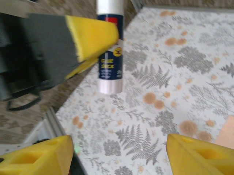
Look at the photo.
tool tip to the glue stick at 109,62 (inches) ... 2.7
